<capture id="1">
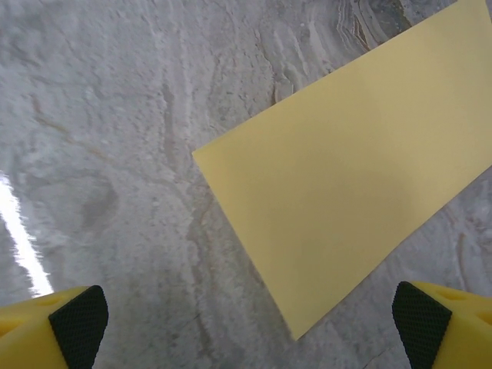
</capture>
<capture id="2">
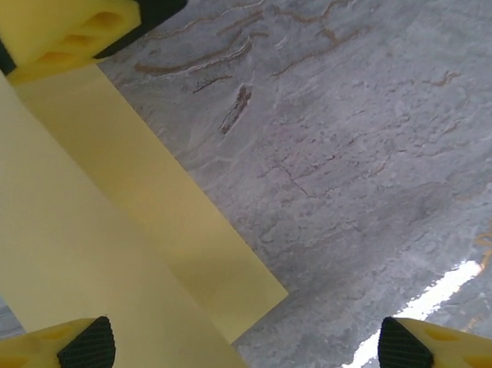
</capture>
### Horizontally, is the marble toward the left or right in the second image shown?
Right

